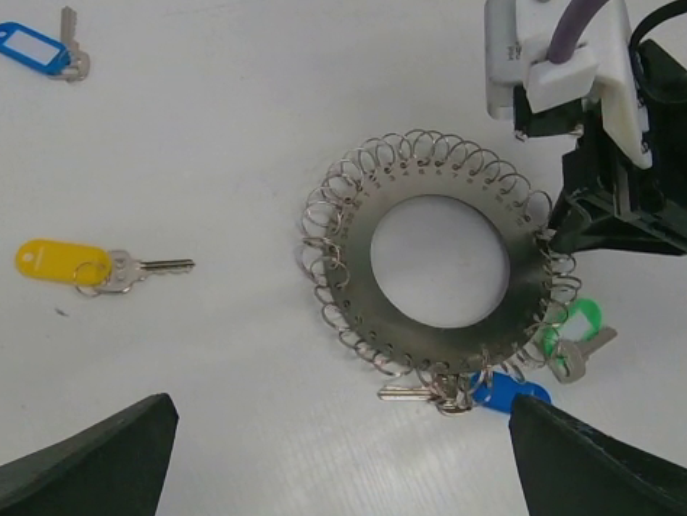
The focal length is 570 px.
(1) Which vertical edge of the frame is the closest one to the small blue key at (42, 54), right or left?
(1) right
(2) left
Solution: 2
(2) If you crop this photo from the top edge downward, is the small blue key at (42, 54) the last of the two to be cut away, compared with the yellow tag at (71, 264)?
(1) yes
(2) no
Solution: 2
(3) Were the photo printed and hung upside down on a wall, which of the yellow tag at (71, 264) or the small blue key at (42, 54) would be seen nearer the floor?
(1) the small blue key
(2) the yellow tag
Solution: 1
